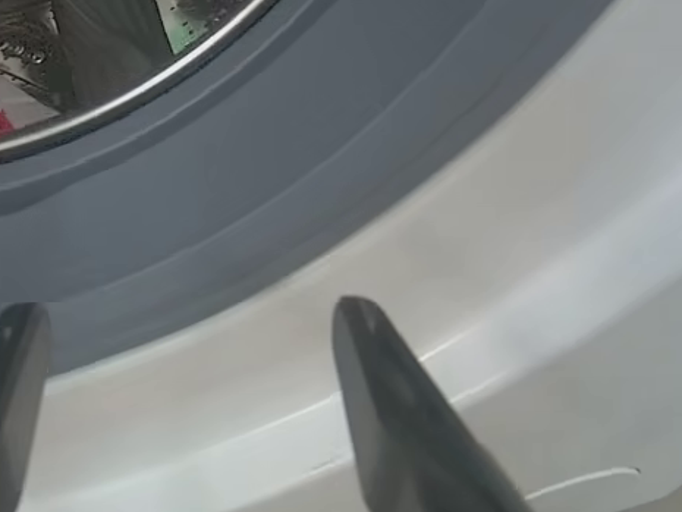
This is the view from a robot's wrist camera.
- Estimate the real-world distance between the point at (327, 258) and the point at (437, 59). (Unit: centimeters)
- 6.1 cm.
- Out of the point at (327, 258) and the point at (629, 360), which is closer in?
- The point at (327, 258).
- Which has the larger depth value, the point at (437, 59) or the point at (132, 388)?
- The point at (132, 388).
- Work out how far the point at (94, 390) is from the camera's viewpoint. (Unit: centimeters)
- 20.4 cm.
- which of the point at (591, 145) and the point at (638, 18) does the camera see from farther away
- The point at (591, 145).
- What is the Euclidean distance between the point at (591, 145) and the point at (629, 360) (centimeters)?
- 9.4 cm.
- If you measured straight from the point at (132, 388) to the point at (638, 18) with a ruler, what would you get (centimeters)?
- 16.1 cm.
